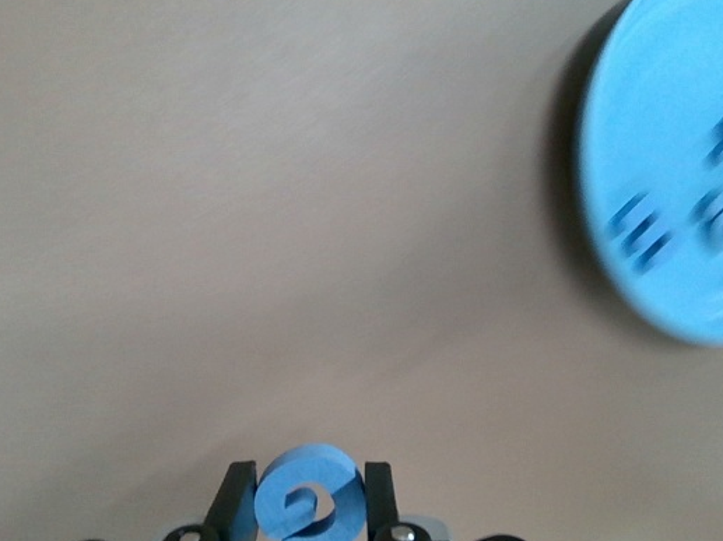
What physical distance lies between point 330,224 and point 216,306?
62 mm

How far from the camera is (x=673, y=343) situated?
304 mm

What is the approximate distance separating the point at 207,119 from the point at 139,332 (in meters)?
0.094

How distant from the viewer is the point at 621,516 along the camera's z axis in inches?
12.02

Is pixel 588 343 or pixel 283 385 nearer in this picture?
pixel 283 385

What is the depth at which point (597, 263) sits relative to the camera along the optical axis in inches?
11.20

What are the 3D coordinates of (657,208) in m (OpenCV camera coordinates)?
(0.154, -0.032, 0.286)

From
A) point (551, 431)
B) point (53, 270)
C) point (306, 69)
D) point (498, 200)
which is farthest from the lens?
point (551, 431)

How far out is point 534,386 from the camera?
0.922ft

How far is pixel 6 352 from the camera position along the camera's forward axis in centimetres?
21.1

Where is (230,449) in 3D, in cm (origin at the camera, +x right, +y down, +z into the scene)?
(-6.0, 8.1, 24.0)

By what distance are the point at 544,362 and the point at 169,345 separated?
7.31 inches

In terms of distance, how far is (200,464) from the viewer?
0.237 meters

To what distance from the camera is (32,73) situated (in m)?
0.207

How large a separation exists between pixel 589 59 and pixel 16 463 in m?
0.321

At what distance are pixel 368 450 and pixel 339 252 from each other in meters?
0.097

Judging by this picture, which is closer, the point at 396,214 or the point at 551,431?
the point at 396,214

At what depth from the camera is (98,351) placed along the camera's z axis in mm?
221

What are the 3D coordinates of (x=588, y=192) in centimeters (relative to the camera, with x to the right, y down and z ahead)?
(10.2, -3.5, 24.9)

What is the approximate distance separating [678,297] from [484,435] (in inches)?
5.01

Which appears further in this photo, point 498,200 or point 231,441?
point 498,200

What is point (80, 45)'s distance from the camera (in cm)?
21.1

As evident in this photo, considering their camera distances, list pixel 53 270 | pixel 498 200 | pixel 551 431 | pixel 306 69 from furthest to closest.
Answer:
pixel 551 431 > pixel 498 200 > pixel 306 69 > pixel 53 270
